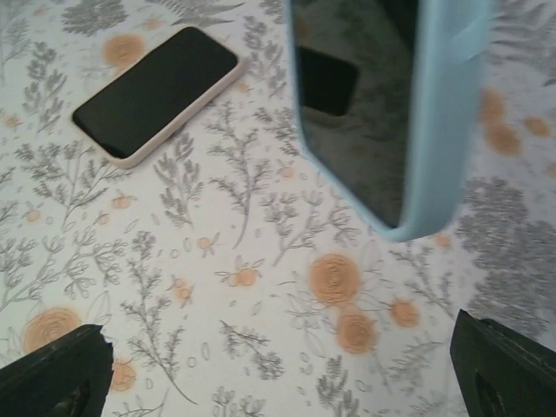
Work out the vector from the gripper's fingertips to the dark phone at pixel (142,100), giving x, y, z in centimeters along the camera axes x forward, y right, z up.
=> 22.5, -12.1, 13.0
